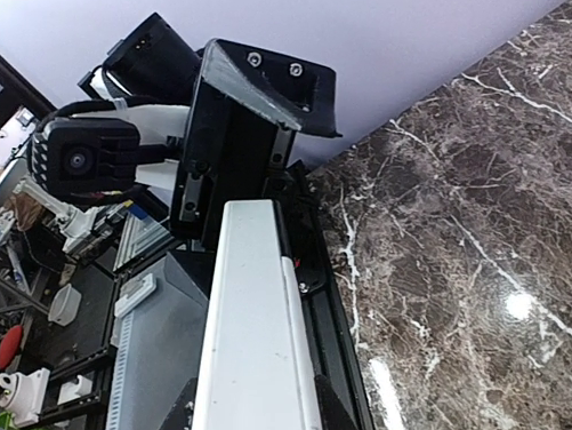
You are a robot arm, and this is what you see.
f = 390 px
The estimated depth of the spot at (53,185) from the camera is 16 cm.
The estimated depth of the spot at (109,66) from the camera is 23 cm.
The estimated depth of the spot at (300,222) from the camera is 62 cm.
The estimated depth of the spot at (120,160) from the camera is 18 cm.
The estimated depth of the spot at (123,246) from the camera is 103 cm.
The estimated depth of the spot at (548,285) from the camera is 35 cm.
